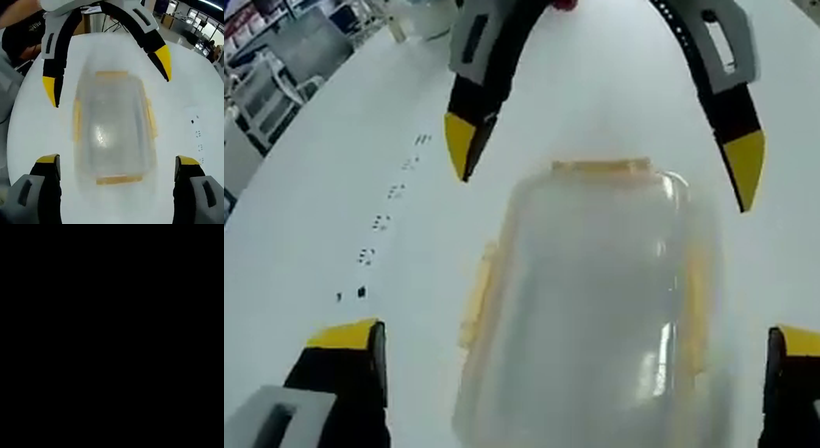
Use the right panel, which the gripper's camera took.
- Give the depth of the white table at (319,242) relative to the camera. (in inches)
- 14.7 inches.
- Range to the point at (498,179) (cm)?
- 32.4 centimeters.
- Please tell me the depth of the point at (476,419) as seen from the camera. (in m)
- 0.205 meters.
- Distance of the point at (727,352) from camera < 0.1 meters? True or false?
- False.
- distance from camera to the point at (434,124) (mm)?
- 424 millimeters.
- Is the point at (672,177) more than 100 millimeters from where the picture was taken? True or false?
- True.
